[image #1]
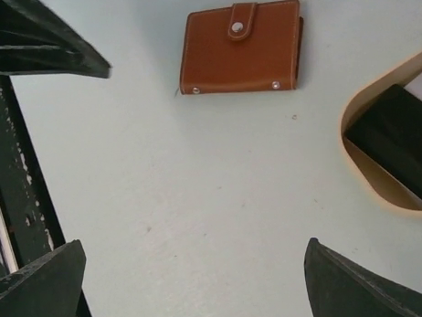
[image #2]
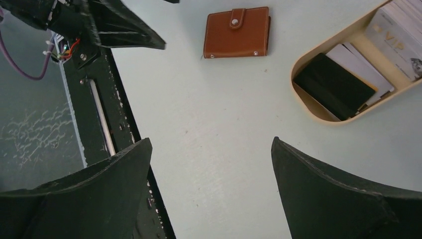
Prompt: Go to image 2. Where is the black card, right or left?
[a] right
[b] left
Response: [a] right

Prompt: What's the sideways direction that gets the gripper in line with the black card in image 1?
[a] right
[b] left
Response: [a] right

